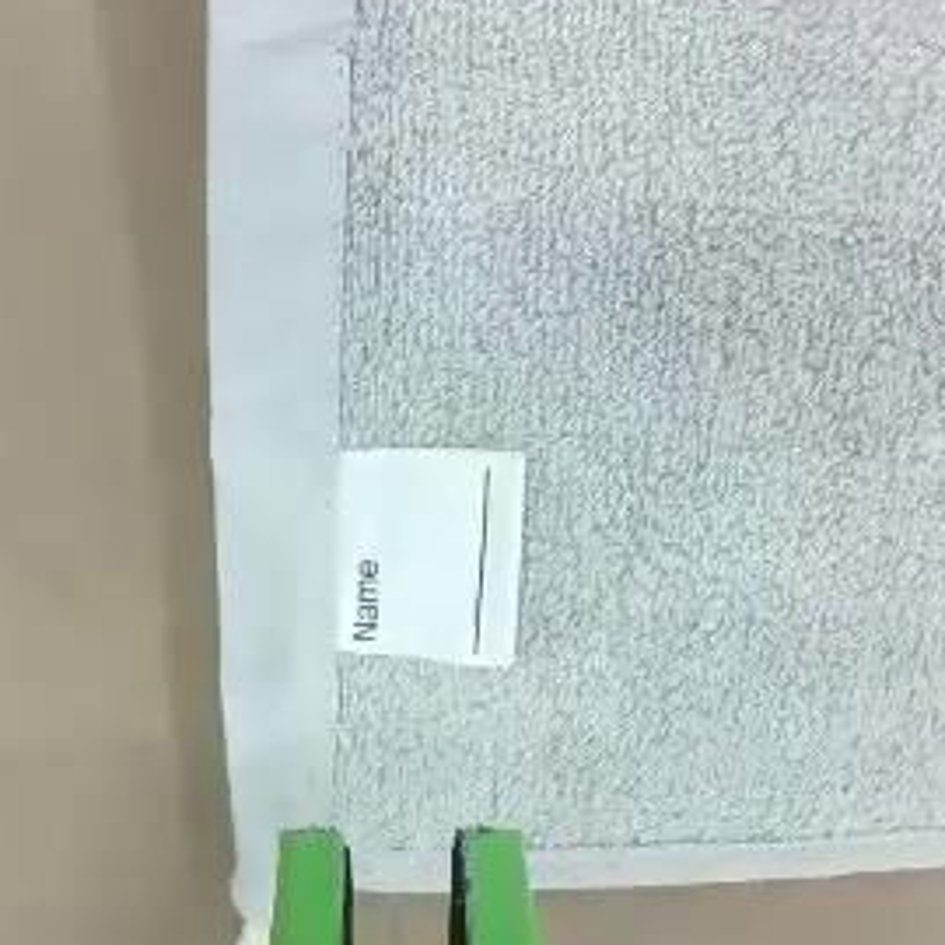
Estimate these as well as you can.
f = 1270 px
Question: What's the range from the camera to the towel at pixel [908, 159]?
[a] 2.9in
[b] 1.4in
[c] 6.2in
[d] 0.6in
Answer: c

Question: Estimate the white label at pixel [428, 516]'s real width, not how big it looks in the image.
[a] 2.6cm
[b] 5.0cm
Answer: a

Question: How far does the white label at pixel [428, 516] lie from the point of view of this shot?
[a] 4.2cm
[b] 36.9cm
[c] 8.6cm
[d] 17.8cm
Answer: d

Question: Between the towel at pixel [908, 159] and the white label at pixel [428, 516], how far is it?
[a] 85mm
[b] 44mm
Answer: a

